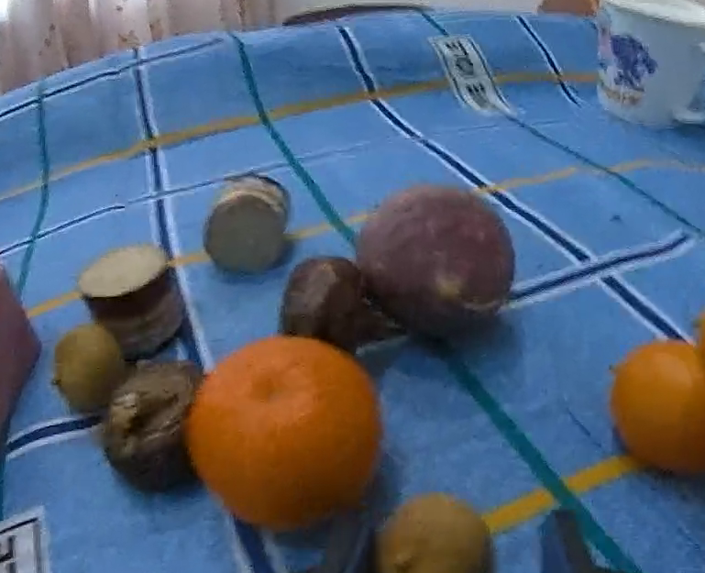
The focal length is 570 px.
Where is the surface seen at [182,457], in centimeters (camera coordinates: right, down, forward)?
(-4.6, 4.3, 13.8)

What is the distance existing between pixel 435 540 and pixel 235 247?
0.497 ft

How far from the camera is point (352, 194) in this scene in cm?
27.5

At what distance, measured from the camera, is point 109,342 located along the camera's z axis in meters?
0.17

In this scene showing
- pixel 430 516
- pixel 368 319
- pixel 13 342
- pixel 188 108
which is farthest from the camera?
pixel 188 108

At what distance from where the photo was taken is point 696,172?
293 millimetres

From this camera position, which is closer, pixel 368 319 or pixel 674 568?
pixel 674 568

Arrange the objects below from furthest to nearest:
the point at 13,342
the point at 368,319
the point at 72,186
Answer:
the point at 72,186, the point at 13,342, the point at 368,319

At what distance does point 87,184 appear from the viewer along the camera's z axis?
1.071 ft

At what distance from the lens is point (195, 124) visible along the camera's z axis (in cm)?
36.4

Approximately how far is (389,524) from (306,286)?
7.8cm

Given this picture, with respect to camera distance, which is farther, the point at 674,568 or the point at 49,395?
the point at 49,395

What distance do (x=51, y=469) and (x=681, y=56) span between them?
425 millimetres

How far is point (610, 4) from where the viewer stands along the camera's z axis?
1.103 ft

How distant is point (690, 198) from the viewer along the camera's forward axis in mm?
260

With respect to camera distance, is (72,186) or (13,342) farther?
(72,186)

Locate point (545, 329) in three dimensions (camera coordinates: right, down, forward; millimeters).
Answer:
(66, 14, 182)

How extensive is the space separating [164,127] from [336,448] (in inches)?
12.23

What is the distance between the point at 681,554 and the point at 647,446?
30 mm

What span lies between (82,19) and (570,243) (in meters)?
1.52

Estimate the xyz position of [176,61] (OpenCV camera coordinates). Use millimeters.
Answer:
(-133, -166, 375)

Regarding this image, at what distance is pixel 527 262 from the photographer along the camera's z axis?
214mm

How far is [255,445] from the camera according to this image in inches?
4.50
